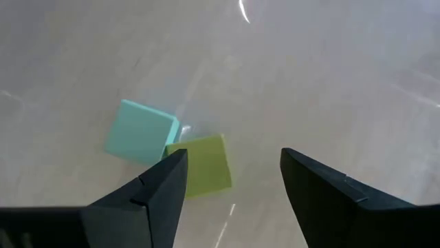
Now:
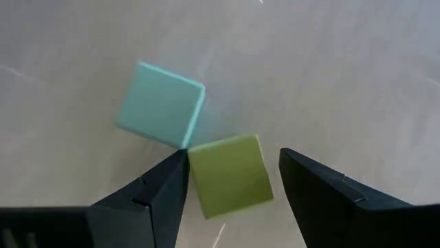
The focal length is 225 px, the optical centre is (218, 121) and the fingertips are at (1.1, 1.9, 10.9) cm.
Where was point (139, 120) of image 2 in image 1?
[122, 146]
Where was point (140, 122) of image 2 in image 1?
[123, 148]
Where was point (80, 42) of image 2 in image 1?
[73, 81]
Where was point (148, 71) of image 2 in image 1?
[130, 107]
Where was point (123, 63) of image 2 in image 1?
[110, 99]
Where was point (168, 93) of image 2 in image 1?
[146, 124]
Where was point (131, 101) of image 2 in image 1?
[116, 132]
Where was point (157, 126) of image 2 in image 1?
[137, 150]
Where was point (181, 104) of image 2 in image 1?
[157, 132]
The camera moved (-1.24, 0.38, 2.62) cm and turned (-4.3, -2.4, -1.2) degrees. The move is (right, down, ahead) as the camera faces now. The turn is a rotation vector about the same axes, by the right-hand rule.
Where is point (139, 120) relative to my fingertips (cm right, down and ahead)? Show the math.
Same point in image 1: (122, 146)
Lens distortion: small
Without the rotation = (122, 146) rotated by (4.3, 2.4, 1.2) degrees = (133, 127)
Disparity in y = 127 - 120 = 7 px, too small to triangulate
Estimated depth ≈ 9.7 cm
Right of the camera = (x - centre x) × depth / focal length = (139 - 218) × 9.7 / 225 = -3.4 cm
Down from the camera = (y - centre y) × depth / focal length = (120 - 121) × 9.7 / 225 = 0.0 cm
Offset = (right, down, depth) - fingertips = (-3.4, 0.0, 9.7) - (1.1, 1.9, 10.9) = (-4.5, -1.9, -1.2) cm
Between the fingers? no
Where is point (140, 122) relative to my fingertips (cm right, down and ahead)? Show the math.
Same point in image 1: (123, 148)
Lens distortion: small
Without the rotation = (123, 148) rotated by (4.3, 2.4, 1.2) degrees = (134, 129)
Disparity in y = 129 - 122 = 7 px, too small to triangulate
Estimated depth ≈ 9.7 cm
Right of the camera = (x - centre x) × depth / focal length = (140 - 218) × 9.7 / 225 = -3.4 cm
Down from the camera = (y - centre y) × depth / focal length = (122 - 121) × 9.7 / 225 = 0.0 cm
Offset = (right, down, depth) - fingertips = (-3.4, 0.0, 9.7) - (1.1, 1.9, 10.9) = (-4.5, -1.9, -1.2) cm
Between the fingers? no
